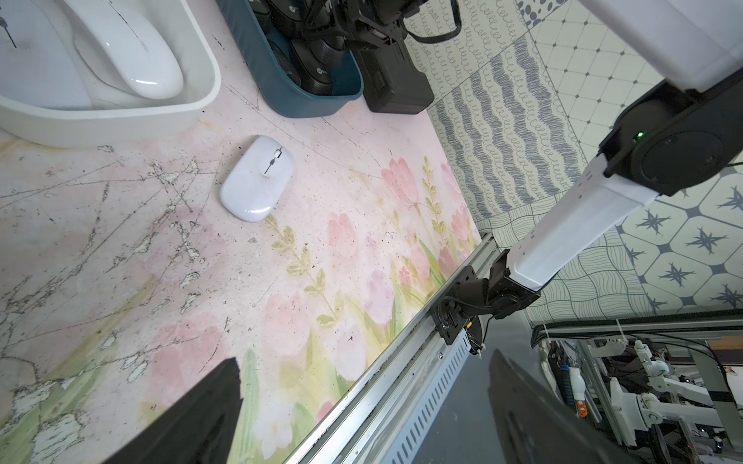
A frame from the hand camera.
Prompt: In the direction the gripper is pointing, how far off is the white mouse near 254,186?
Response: 214 millimetres

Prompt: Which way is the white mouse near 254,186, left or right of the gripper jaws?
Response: left

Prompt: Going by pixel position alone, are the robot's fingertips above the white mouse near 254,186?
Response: no

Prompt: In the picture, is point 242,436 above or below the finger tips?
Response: below

